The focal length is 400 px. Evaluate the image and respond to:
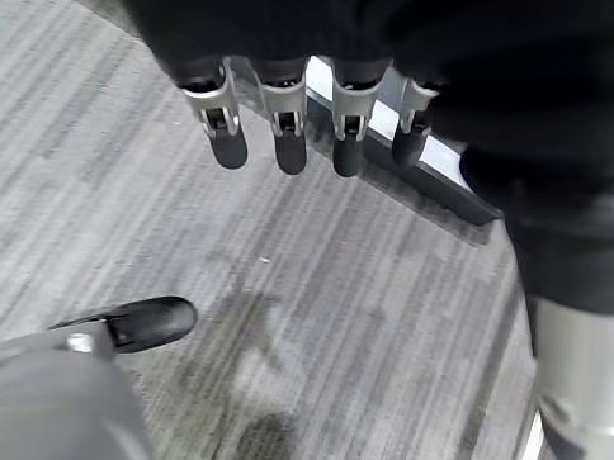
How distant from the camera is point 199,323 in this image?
586mm

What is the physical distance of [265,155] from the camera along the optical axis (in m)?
0.67

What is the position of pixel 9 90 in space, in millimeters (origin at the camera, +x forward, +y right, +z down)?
(597, -403, -189)

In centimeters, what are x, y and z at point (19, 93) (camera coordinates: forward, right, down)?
(59.9, -39.1, -18.6)

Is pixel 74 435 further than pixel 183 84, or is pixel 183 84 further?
pixel 74 435

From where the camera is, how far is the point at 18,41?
24.15 inches

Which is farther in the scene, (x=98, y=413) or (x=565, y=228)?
(x=98, y=413)

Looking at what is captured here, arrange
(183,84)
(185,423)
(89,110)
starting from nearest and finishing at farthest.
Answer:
(183,84) → (185,423) → (89,110)

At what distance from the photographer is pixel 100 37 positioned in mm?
642

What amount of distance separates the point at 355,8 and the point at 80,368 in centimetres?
28.5

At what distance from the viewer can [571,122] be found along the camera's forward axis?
41 millimetres

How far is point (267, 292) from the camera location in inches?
24.35

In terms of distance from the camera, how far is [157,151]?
0.62 m

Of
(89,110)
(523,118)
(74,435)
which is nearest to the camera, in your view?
(523,118)

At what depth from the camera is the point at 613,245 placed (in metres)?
0.04

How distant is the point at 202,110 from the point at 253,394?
1.714 feet

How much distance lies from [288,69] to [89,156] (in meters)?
0.57

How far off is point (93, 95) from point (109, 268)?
0.25 meters

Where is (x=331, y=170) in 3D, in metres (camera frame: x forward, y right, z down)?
(0.688, 0.045, -0.102)

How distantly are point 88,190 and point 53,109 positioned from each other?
0.12 m

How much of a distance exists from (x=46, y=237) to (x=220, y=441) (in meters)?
0.36

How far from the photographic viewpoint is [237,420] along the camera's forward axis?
56.9cm

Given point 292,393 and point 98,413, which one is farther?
point 292,393
